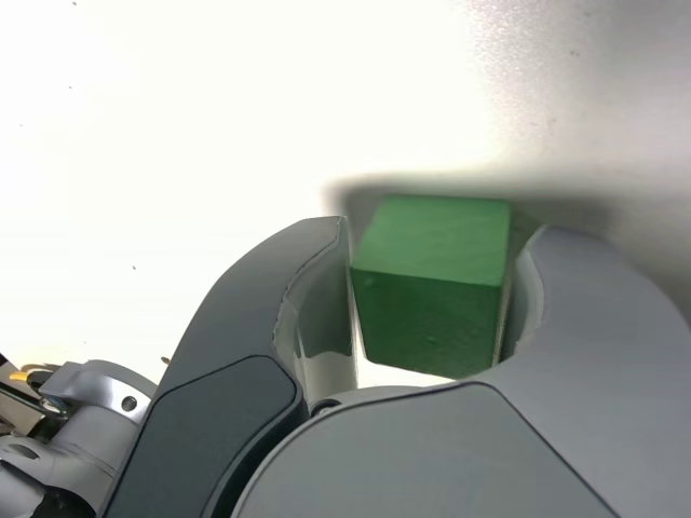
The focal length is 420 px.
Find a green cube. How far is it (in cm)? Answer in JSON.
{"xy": [428, 267], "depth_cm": 10.6}
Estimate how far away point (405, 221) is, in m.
0.124
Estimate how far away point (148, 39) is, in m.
0.135
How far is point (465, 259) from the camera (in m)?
0.107
